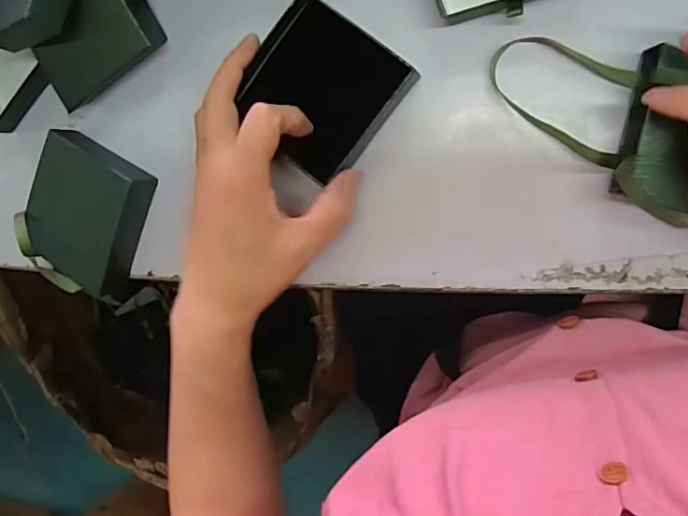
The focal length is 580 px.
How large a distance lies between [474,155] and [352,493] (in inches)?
8.30

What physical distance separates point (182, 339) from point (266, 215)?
9.9cm

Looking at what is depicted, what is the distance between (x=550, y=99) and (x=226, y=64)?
20.1cm

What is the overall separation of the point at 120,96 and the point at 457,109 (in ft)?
0.822

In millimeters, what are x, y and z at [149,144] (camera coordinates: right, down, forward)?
(-146, -80, 401)

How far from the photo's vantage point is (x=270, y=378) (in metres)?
1.036

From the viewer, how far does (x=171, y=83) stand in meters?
0.387

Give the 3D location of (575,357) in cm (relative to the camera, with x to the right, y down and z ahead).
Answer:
(13.0, 5.9, 30.6)

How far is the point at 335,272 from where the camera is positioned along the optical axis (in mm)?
382

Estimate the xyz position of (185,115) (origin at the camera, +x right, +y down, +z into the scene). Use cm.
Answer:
(-11.5, -9.7, 38.8)

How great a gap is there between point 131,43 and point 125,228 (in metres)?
0.128

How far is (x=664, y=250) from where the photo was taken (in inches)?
12.81

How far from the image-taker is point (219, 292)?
0.334m

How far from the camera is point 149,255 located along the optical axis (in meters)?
0.419

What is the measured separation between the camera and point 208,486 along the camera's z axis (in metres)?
0.363

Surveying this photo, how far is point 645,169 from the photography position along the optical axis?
0.931 ft

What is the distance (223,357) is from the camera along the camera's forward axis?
345 mm
